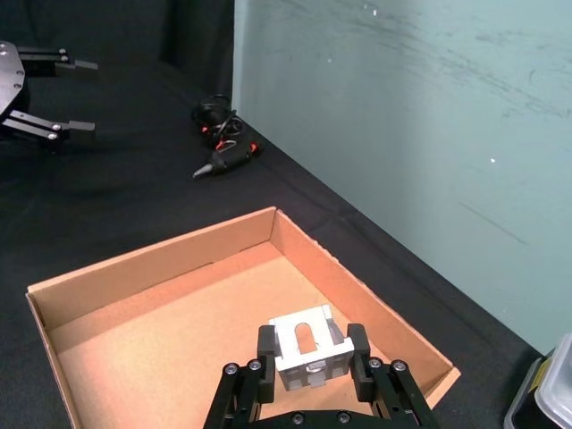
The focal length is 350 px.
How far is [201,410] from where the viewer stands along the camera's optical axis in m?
0.218

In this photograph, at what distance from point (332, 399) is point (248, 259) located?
14.1 centimetres

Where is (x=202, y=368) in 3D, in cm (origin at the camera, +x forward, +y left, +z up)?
(23.9, 5.7, -10.5)

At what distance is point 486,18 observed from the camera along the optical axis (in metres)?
0.515

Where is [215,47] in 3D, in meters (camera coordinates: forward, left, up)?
(0.926, 0.184, 0.443)

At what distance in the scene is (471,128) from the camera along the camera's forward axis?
1.876 feet

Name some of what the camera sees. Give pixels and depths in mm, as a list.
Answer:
- box floor (180,340): 253 mm

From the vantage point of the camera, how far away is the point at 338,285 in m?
0.298

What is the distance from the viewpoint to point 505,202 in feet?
1.835

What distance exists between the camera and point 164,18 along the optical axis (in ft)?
2.566

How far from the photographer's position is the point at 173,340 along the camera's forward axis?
0.823 feet

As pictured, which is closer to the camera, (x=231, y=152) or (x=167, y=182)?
(x=167, y=182)

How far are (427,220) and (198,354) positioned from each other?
556 mm

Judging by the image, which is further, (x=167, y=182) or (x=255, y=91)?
(x=255, y=91)

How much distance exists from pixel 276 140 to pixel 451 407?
847 mm

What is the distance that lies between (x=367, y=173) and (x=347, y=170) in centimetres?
6.2

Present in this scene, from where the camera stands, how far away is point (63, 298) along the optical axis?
0.230 meters
